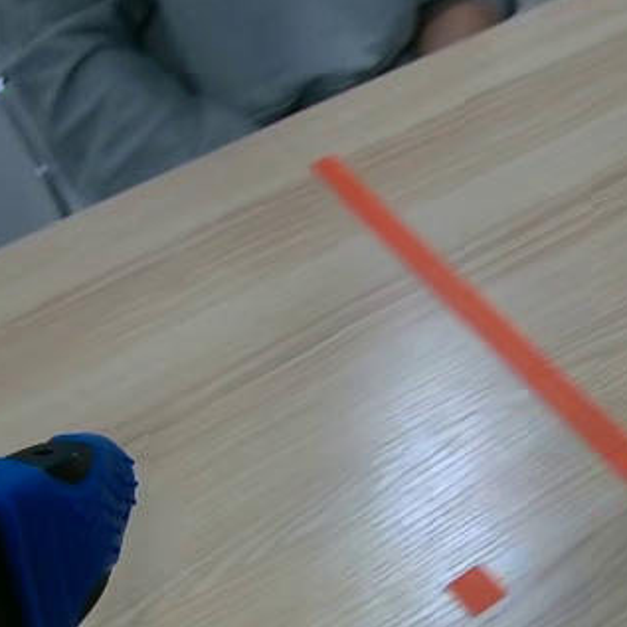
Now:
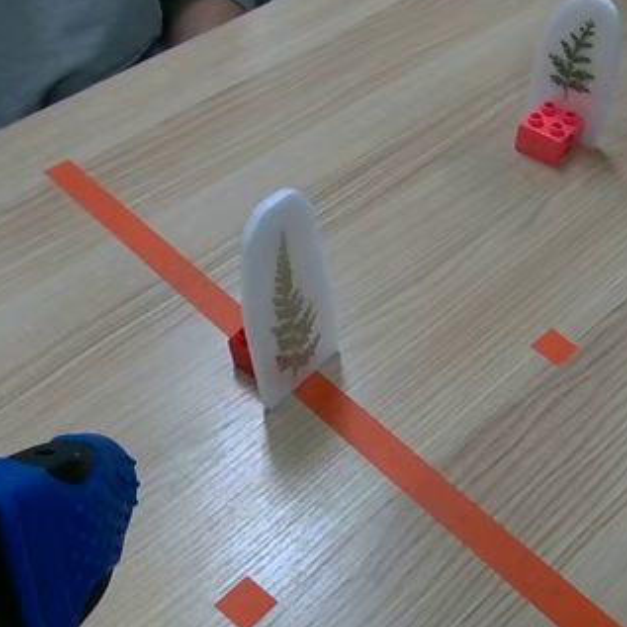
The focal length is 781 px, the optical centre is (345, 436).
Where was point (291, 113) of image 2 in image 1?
[546, 120]
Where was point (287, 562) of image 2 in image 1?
[523, 554]
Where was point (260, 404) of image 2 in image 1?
[500, 400]
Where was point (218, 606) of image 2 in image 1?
[447, 589]
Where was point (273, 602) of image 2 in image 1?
[505, 591]
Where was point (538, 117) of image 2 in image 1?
out of view
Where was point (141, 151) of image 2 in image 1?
[396, 151]
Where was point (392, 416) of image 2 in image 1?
out of view
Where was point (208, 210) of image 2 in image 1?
[459, 210]
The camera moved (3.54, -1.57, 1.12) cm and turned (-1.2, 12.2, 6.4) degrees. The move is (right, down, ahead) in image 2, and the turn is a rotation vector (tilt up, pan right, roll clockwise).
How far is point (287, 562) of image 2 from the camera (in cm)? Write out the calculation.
Same point in image 1: (523, 554)
Lens distortion: small
Without the rotation = (523, 554) rotated by (1.2, -12.2, -6.4) degrees = (364, 524)
Shift in x = 364 - 287 = 77 px
Pixels from centre = 364 - 345 = 19 px
Depth = (focal length × move right - pixels from centre × move ahead) / shift = (781 × 3.54 - 19 × 1.12) / 77 = (2764.74 - 21.28) / 77 = 2743.46 / 77 = 35.6 cm
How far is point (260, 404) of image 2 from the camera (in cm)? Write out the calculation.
Same point in image 1: (500, 400)
Lens distortion: small
Without the rotation = (500, 400) rotated by (1.2, -12.2, -6.4) degrees = (326, 377)
Shift in x = 326 - 260 = 66 px
Pixels from centre = 326 - 345 = -19 px
Depth = (focal length × move right - pixels from centre × move ahead) / shift = (781 × 3.54 - (-19) × 1.12) / 66 = (2764.74 - (-21.28)) / 66 = 2786.02 / 66 = 42.2 cm
